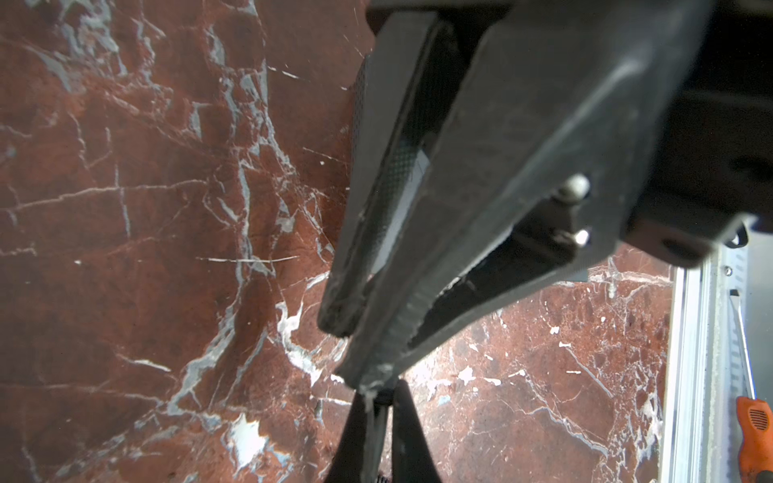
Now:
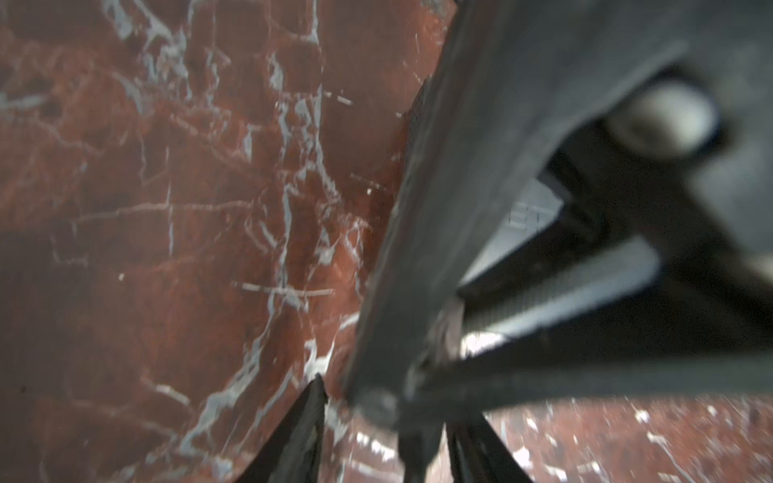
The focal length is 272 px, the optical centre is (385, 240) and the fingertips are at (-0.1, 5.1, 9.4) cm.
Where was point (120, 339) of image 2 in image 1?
[88, 322]
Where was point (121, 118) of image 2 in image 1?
[46, 97]
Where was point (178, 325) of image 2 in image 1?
[148, 302]
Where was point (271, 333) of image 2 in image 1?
[242, 300]
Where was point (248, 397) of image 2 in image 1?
[227, 358]
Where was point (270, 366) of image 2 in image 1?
[245, 328]
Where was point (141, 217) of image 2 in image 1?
[90, 201]
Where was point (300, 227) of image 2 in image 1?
[259, 200]
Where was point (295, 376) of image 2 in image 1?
[270, 335]
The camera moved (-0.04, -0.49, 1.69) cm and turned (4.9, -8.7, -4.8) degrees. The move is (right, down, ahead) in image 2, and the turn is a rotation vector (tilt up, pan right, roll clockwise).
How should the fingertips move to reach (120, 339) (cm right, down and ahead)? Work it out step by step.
In image 1: (88, 322)
Lens distortion: small
With the camera's turn undone = (88, 322) rotated by (-4.9, 8.7, 4.8) degrees = (155, 314)
Shift in x = 155 − 120 = 35 px
Pixels from centre = 155 − 385 = -230 px
Depth = (focal length × move right − pixels from centre × move ahead) ÷ shift = (272 × (-0.04) − (-230) × 1.69) ÷ 35 = (-10.88 − (-388.7)) ÷ 35 = 377.82 ÷ 35 = 10.8 cm
Right of the camera ≈ -10.6 cm
Down from the camera ≈ 3.7 cm
Offset = (right, down, depth) − fingertips = (-10.6, 3.7, 10.8) − (-0.1, 5.1, 9.4) = (-10.5, -1.4, 1.4) cm
Between the fingers? no
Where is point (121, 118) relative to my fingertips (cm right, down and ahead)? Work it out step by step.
In image 1: (46, 97)
Lens distortion: small
With the camera's turn undone = (46, 97) rotated by (-4.9, 8.7, 4.8) degrees = (154, 123)
Shift in x = 154 − 121 = 33 px
Pixels from centre = 154 − 385 = -231 px
Depth = (focal length × move right − pixels from centre × move ahead) ÷ shift = (272 × (-0.04) − (-231) × 1.69) ÷ 33 = (-10.88 − (-390.39)) ÷ 33 = 379.51 ÷ 33 = 11.5 cm
Right of the camera ≈ -11.2 cm
Down from the camera ≈ -4.8 cm
Offset = (right, down, depth) − fingertips = (-11.2, -4.8, 11.5) − (-0.1, 5.1, 9.4) = (-11.1, -9.9, 2.1) cm
Between the fingers? no
